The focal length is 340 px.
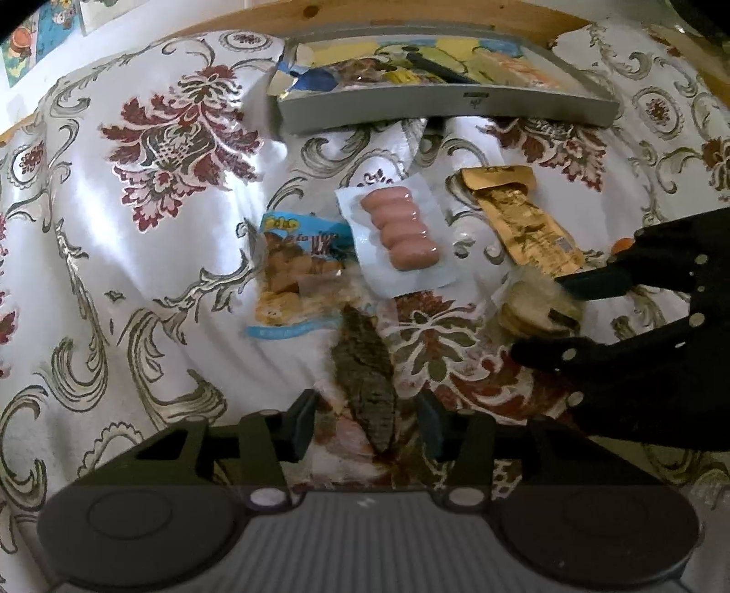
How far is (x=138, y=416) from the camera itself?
0.14 metres

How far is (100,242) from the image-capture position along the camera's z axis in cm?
16.3

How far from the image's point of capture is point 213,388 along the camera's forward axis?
0.515ft

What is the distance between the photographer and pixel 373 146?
0.837 ft

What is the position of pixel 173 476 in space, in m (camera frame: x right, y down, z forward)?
(-0.044, 0.036, 0.061)

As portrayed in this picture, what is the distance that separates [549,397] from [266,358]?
0.499 feet

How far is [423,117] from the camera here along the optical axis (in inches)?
10.24

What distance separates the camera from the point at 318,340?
185 millimetres

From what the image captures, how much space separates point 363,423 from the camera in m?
0.15

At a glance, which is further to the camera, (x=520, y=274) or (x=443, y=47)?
(x=443, y=47)

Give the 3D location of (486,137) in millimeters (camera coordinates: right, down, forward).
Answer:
(100, -151, 245)

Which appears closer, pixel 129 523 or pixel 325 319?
pixel 129 523

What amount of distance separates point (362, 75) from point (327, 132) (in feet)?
0.24

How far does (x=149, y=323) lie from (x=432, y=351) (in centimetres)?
15.4

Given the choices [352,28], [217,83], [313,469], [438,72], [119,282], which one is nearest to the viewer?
[313,469]

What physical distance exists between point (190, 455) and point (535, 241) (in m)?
0.23

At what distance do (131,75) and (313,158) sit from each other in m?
0.23

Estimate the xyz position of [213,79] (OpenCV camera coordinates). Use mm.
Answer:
(-152, -233, 245)

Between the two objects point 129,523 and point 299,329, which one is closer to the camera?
point 129,523

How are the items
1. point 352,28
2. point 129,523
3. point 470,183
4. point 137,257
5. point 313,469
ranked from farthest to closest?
point 352,28
point 470,183
point 137,257
point 313,469
point 129,523

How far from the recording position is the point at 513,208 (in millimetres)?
218

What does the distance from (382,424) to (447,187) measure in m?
0.17

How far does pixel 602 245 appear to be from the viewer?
8.66 inches
